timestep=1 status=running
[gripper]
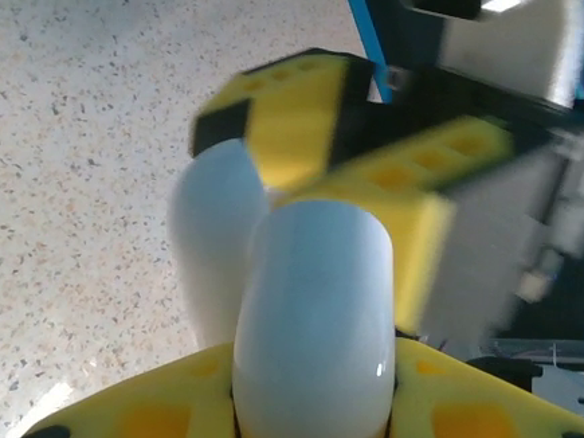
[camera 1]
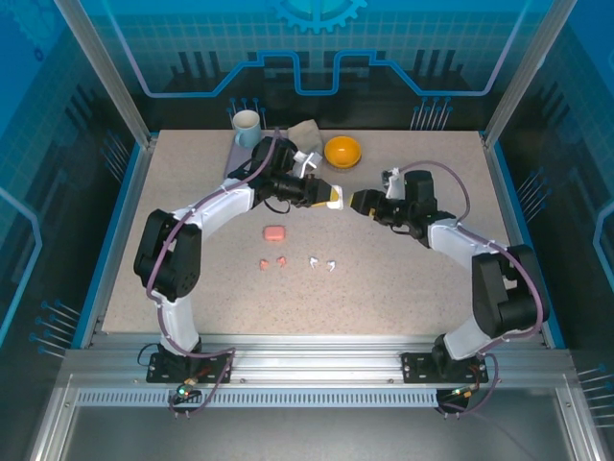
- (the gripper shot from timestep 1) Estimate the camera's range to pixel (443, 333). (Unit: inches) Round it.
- roughly 5 in
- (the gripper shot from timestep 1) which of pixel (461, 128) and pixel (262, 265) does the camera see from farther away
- pixel (461, 128)
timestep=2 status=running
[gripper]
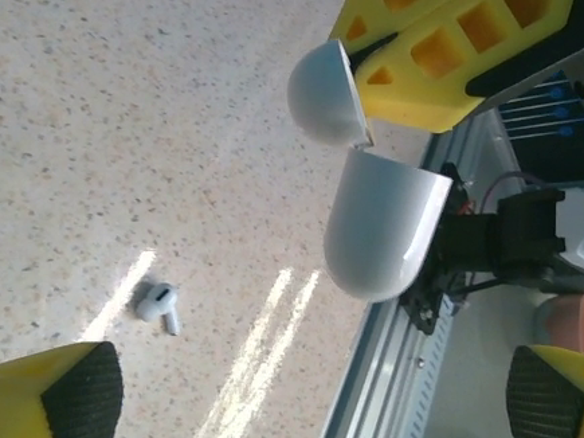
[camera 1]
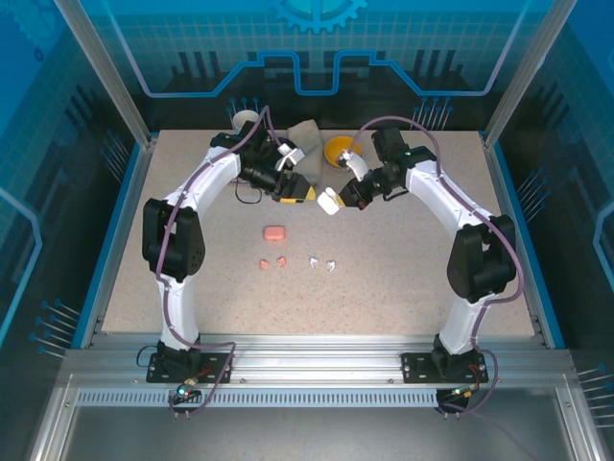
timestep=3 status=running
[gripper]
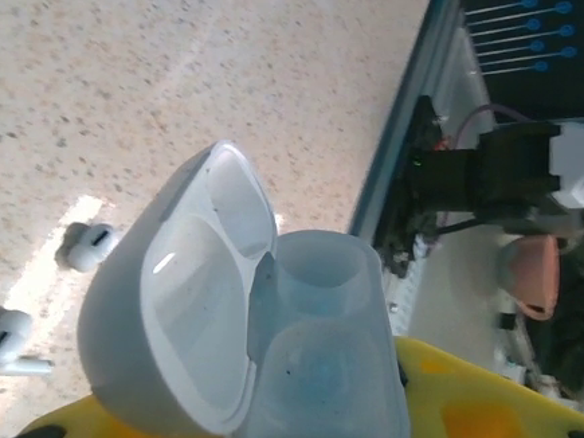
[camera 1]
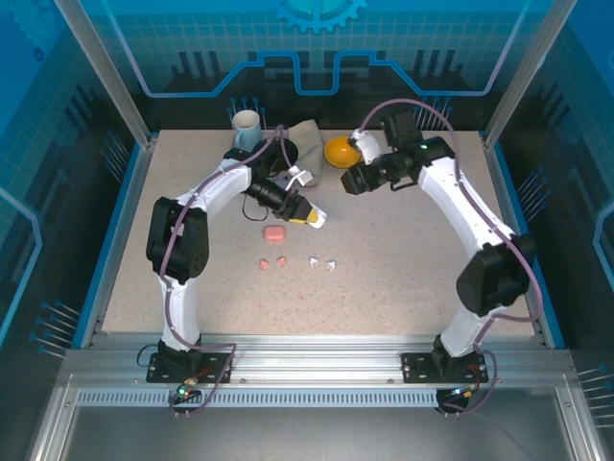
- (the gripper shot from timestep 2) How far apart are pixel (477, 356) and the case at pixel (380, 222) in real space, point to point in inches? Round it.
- roughly 24 in
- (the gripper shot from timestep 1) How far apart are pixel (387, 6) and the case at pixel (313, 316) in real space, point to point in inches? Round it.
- roughly 24 in
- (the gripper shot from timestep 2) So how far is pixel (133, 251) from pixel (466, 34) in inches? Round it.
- roughly 8 in
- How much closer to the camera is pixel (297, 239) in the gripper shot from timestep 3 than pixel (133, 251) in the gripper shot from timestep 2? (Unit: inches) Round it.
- 7 in
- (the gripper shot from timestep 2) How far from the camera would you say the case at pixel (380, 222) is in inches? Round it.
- roughly 5 in
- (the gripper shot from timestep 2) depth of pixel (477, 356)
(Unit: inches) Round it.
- roughly 26 in
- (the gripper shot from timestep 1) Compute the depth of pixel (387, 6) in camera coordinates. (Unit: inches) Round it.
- roughly 24 in
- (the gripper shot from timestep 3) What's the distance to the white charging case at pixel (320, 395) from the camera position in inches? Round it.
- roughly 3 in
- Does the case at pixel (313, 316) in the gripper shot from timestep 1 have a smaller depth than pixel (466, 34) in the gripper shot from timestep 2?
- yes
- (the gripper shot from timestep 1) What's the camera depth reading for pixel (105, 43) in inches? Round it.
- roughly 11 in
